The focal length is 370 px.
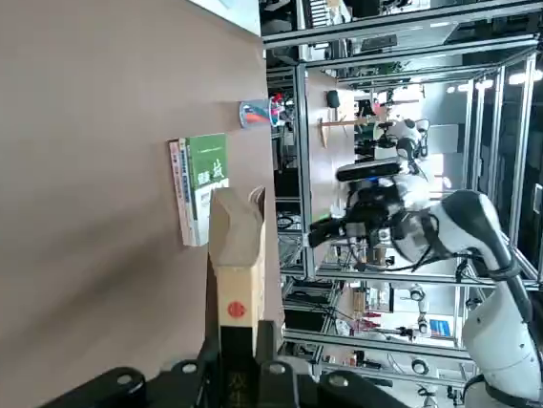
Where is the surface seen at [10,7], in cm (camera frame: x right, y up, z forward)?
(-31.9, 24.1, 45.4)

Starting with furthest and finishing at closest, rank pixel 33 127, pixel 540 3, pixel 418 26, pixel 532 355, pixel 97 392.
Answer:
pixel 418 26 > pixel 540 3 > pixel 532 355 > pixel 33 127 > pixel 97 392

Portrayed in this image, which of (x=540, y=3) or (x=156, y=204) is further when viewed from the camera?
(x=540, y=3)

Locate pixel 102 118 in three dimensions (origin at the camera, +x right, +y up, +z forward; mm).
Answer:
(-272, 137, 594)

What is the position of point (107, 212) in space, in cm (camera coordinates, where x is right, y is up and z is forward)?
(-27.0, -1.4, 60.2)

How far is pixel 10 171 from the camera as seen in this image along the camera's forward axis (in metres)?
0.447

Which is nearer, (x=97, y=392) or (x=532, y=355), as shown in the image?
(x=97, y=392)

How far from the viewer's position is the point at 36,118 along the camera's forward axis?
0.483 metres

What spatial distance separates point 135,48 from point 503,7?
994mm

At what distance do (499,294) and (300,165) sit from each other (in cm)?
148.3

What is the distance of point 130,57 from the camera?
659 millimetres

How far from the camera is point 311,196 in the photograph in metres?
2.095

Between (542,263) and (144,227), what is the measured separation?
6.598 feet

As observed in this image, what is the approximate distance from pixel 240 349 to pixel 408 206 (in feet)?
1.653

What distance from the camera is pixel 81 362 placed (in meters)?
0.543

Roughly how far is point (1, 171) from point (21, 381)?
266 millimetres

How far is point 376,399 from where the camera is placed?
9.3 centimetres

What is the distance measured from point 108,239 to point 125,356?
21.4cm

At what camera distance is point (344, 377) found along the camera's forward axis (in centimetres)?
10.3

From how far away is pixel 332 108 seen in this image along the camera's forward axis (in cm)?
269.6

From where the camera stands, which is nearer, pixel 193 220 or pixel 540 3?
pixel 193 220

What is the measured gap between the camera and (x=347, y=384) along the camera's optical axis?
3.93 inches

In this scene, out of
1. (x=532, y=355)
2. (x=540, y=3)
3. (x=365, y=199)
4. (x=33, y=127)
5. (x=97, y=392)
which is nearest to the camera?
(x=97, y=392)
